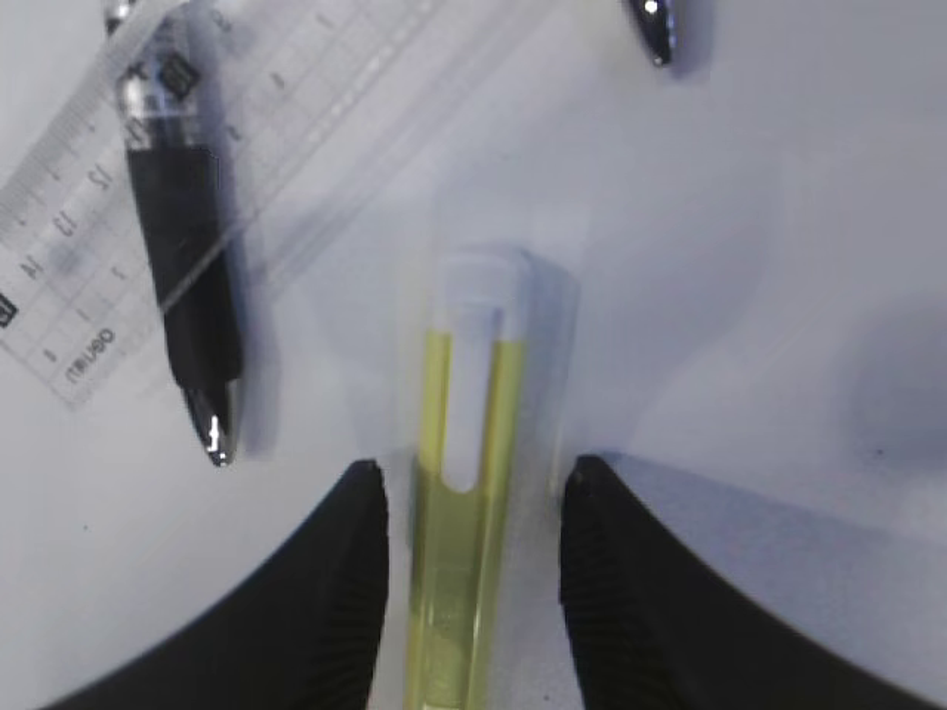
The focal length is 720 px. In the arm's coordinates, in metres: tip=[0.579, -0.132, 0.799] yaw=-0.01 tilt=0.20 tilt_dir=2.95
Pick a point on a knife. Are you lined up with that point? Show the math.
Knife: pixel (471, 398)
Where the gripper would land: (468, 478)
Offset right in the picture ≈ 0.001 m
Offset up in the picture ≈ 0.018 m
Picture right, in the arm's axes = (cos(yaw), sin(yaw)) = (cos(-0.01), sin(-0.01)) = (1.000, -0.010)
Picture up, in the arm's axes = (-sin(yaw), cos(yaw)) = (0.010, 1.000)
Move = offset right · picture right + offset up · picture up = 0.001 · (1.000, -0.010) + 0.018 · (0.010, 1.000) = (0.001, 0.018) m
Goal = tip + move = (0.579, -0.132) + (0.001, 0.018) = (0.580, -0.114) m
Distance to move = √(0.001² + 0.018²) = 0.018 m
Lined up (within 0.02 m)? 0.018 < 0.02, so yes
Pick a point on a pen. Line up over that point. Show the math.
Pen: pixel (184, 266)
Where the gripper would land: (468, 478)
Offset right in the picture ≈ -0.045 m
Offset up in the picture ≈ 0.035 m
Picture right, in the arm's axes = (cos(yaw), sin(yaw)) = (cos(-0.01), sin(-0.01)) = (1.000, -0.010)
Picture up, in the arm's axes = (-sin(yaw), cos(yaw)) = (0.010, 1.000)
Move = offset right · picture right + offset up · picture up = -0.045 · (1.000, -0.010) + 0.035 · (0.010, 1.000) = (-0.045, 0.035) m
Goal = tip + move = (0.579, -0.132) + (-0.045, 0.035) = (0.534, -0.097) m
Distance to move = √((-0.045)² + 0.035²) = 0.057 m
Already lined up (within 0.02 m)? 0.057 ≥ 0.02, so no
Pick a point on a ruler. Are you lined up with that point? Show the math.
Ruler: pixel (281, 132)
Where the gripper would land: (468, 478)
Offset right in the picture ≈ -0.030 m
Offset up in the picture ≈ 0.055 m
Picture right, in the arm's axes = (cos(yaw), sin(yaw)) = (cos(-0.01), sin(-0.01)) = (1.000, -0.010)
Picture up, in the arm's axes = (-sin(yaw), cos(yaw)) = (0.010, 1.000)
Move = offset right · picture right + offset up · picture up = -0.030 · (1.000, -0.010) + 0.055 · (0.010, 1.000) = (-0.029, 0.055) m
Goal = tip + move = (0.579, -0.132) + (-0.029, 0.055) = (0.550, -0.077) m
Distance to move = √((-0.029)² + 0.055²) = 0.062 m
Lined up (within 0.02 m)? 0.062 ≥ 0.02, so no
